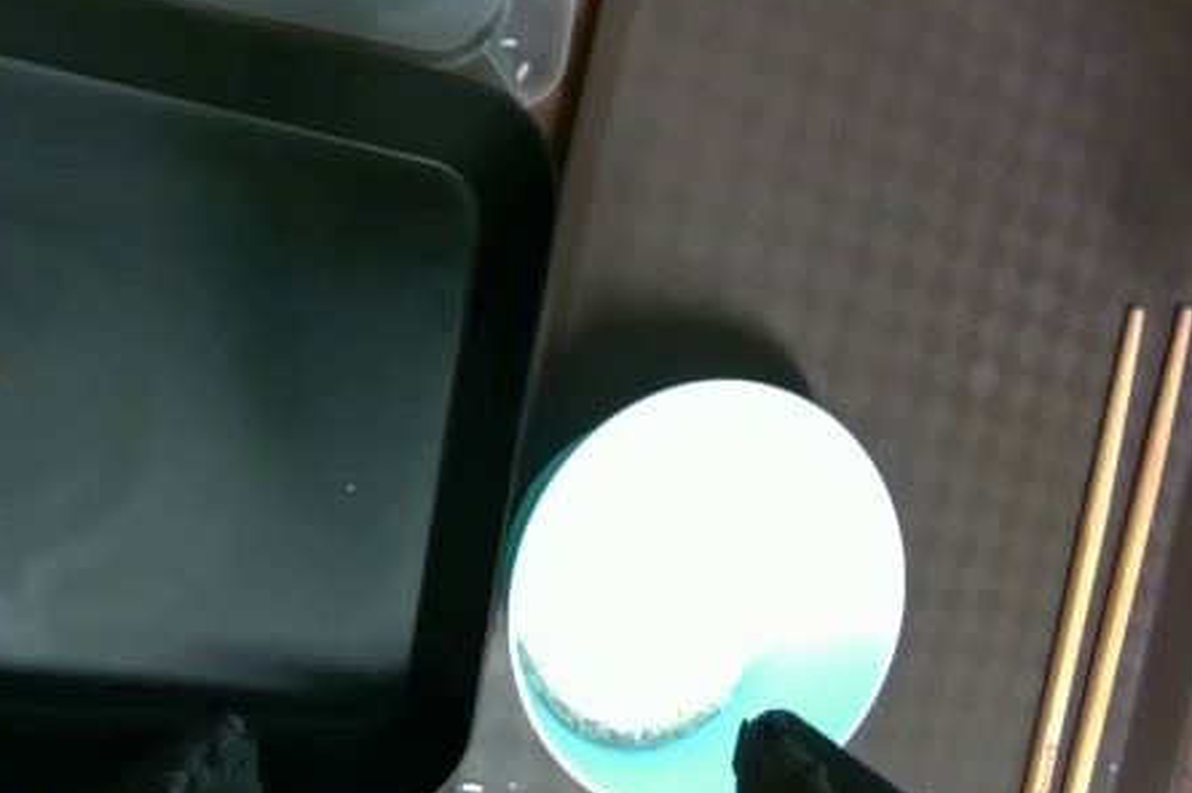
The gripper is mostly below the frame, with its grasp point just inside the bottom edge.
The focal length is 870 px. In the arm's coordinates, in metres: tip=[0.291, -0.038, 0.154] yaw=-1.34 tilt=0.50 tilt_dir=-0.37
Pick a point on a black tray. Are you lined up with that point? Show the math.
Black tray: pixel (89, 250)
Where the gripper would land: (318, 542)
Gap right in the picture ≈ -0.060 m
Gap up in the picture ≈ 0.079 m
Picture right, in the arm's axes = (cos(yaw), sin(yaw)) = (cos(-1.34), sin(-1.34)) = (0.229, -0.973)
Picture up, in the arm's axes = (-sin(yaw), cos(yaw)) = (0.973, 0.229)
Move = gap right × picture right + gap up × picture up = -0.060 × (0.229, -0.973) + 0.079 × (0.973, 0.229) = (0.063, 0.076) m
Goal = tip + move = (0.291, -0.038) + (0.063, 0.076) = (0.354, 0.038) m
Length of the move = √(0.063² + 0.076²) = 0.099 m
Lined up (within 0.02 m)? 0.099 ≥ 0.02, so no
